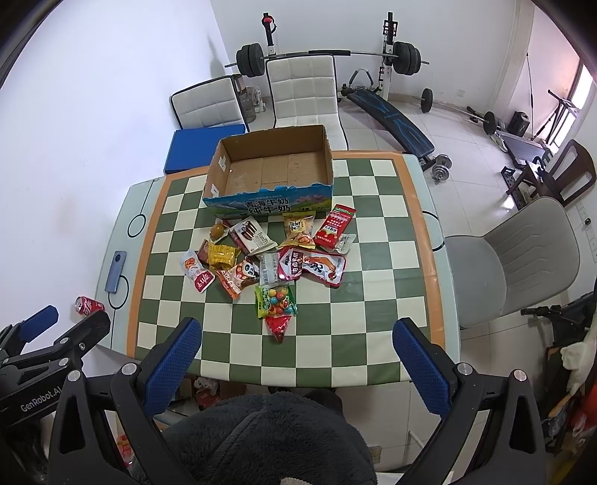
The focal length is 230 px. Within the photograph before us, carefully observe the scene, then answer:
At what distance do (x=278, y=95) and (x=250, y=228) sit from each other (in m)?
1.06

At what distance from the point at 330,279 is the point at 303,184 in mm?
300

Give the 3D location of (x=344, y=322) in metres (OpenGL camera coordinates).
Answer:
(0.110, -0.163, -0.503)

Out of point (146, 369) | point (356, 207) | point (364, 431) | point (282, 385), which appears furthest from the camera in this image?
point (364, 431)

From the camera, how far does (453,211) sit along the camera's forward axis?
4.772 ft

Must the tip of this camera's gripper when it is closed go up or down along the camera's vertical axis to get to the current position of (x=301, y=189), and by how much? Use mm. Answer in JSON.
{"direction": "up", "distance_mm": 182}

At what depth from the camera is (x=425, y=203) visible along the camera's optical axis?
60.6cm

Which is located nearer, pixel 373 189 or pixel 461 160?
pixel 373 189

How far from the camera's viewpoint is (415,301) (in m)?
0.50

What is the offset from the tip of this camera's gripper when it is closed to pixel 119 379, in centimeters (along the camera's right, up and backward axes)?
(-7.3, -1.6, 6.8)

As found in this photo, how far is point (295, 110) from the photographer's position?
4.200 ft

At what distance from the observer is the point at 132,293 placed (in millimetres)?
604

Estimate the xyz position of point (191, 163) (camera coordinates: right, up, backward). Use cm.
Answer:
(-55.5, 46.3, -107.2)

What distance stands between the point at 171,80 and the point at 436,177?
202.8 cm

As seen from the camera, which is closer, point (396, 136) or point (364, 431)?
point (364, 431)

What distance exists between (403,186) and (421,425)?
1.25 metres

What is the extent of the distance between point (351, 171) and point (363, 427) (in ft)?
4.04

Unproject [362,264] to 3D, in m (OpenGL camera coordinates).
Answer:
(0.165, -0.033, -0.555)

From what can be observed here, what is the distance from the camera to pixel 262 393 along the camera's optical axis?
107.4cm

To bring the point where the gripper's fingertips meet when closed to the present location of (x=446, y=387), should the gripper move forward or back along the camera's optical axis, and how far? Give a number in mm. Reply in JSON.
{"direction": "back", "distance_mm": 66}

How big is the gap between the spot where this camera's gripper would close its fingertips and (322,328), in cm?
40.4

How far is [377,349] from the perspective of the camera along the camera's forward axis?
466mm

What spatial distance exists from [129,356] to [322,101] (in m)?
1.59

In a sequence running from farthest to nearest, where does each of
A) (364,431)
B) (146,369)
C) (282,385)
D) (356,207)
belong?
(364,431) > (356,207) > (282,385) > (146,369)

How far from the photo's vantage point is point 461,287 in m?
0.75

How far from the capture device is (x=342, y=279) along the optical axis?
0.55m

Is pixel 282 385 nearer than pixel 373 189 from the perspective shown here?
Yes
